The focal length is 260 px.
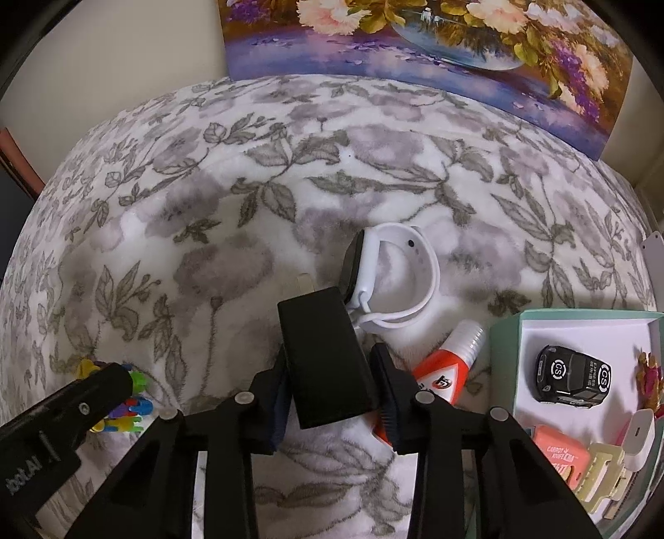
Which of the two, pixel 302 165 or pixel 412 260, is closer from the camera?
pixel 412 260

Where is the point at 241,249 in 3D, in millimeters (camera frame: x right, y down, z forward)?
(-55, -22, 151)

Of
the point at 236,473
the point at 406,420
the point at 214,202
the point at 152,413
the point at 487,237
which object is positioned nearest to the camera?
the point at 236,473

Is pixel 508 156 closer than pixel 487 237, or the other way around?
pixel 487 237

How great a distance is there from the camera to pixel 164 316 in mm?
136

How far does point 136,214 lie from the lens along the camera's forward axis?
159 millimetres

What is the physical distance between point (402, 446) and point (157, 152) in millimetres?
325

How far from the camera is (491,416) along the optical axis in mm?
61

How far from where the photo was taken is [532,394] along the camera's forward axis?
0.10 metres

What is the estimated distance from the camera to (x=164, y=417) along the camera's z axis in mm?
60

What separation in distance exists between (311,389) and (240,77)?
39.7cm

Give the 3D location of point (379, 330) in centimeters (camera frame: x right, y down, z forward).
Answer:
(2.5, 2.3, 12.8)

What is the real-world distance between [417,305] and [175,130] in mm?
317

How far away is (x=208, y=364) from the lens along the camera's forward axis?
4.92 inches

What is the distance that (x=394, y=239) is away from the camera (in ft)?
0.46

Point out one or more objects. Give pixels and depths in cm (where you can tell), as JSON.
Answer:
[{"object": "black charger", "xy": [323, 360], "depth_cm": 8.7}, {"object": "teal tray", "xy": [504, 331], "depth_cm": 10.6}, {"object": "toy car", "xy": [572, 380]}]

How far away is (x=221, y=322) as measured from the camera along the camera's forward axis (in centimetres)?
13.4

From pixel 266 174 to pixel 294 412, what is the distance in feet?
0.52
